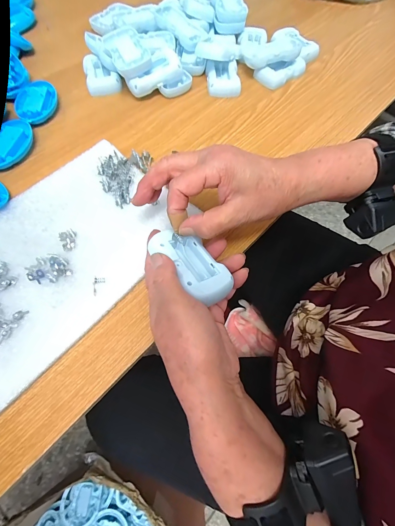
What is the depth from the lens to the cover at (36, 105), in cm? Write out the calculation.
Edges: (36, 80), (36, 126)
True size across the view ≈ 6.8 cm
Size in pixels = 126 - 80 = 46 px
Focal length ≈ 250 px
Depth = focal length * true size / size in pixels = 250 * 6.8 / 46 = 37.0 cm
